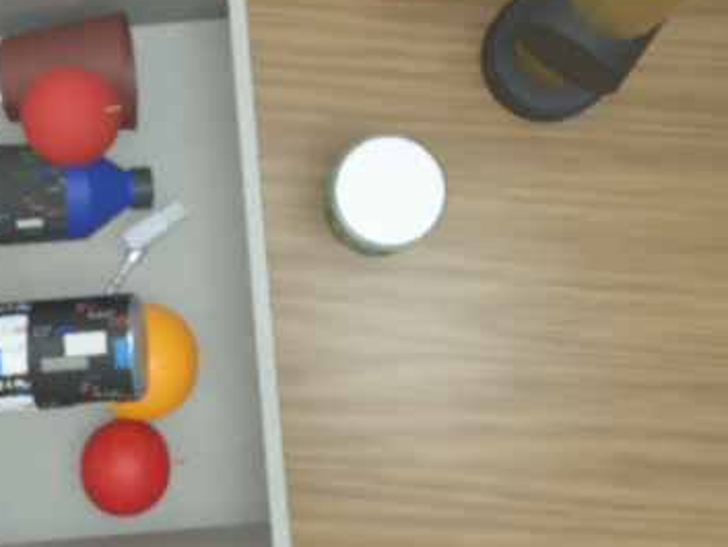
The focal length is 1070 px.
Pick the nearer of the plug at <153, 226> and the can at <40, 354>. the can
Pick the nearer of pixel <48, 463> and pixel <87, 310>. pixel <87, 310>
Pick the nearer of pixel <258, 517> and pixel <613, 85>. pixel <613, 85>
Estimate depth: pixel <403, 157>. A rough figure will do. It's 668mm away.
